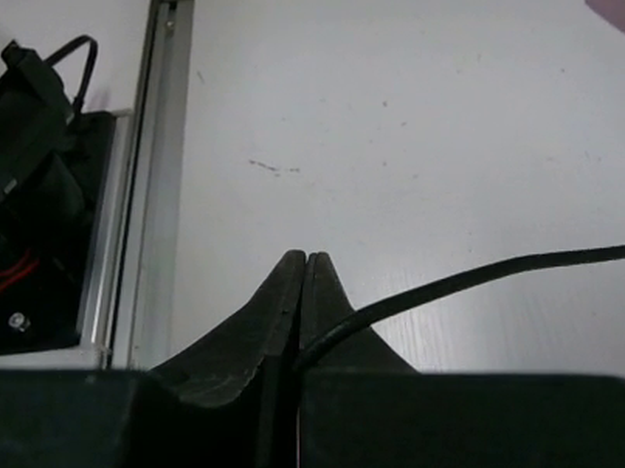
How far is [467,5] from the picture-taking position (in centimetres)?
52.7

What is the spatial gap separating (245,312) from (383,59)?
0.435 metres

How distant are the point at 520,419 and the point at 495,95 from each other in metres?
0.471

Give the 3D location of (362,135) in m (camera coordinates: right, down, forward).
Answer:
(0.038, -0.075, 0.462)

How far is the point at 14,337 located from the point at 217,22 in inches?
12.64

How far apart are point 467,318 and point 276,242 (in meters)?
0.136

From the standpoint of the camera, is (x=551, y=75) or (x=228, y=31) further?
(x=228, y=31)

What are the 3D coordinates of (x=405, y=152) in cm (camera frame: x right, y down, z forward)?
(6.9, -6.1, 44.9)

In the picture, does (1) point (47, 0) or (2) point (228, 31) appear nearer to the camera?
(2) point (228, 31)

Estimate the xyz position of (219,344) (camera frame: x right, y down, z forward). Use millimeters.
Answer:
(-13, 16, 90)

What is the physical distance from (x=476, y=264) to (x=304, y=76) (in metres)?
0.218

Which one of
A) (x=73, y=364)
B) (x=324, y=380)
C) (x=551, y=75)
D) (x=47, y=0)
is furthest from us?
(x=47, y=0)

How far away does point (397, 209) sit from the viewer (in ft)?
1.385

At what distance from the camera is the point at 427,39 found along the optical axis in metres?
0.509

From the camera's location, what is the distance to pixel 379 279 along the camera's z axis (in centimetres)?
39.7

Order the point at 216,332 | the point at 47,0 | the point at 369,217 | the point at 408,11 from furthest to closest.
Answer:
the point at 47,0, the point at 408,11, the point at 369,217, the point at 216,332

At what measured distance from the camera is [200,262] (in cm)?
41.9

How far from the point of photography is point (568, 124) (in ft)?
1.458

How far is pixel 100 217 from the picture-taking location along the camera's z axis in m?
0.442

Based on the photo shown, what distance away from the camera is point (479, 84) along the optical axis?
1.561 ft

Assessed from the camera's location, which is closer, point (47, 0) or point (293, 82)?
point (293, 82)

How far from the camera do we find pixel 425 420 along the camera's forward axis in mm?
32

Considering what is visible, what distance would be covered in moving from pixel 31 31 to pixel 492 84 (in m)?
0.426
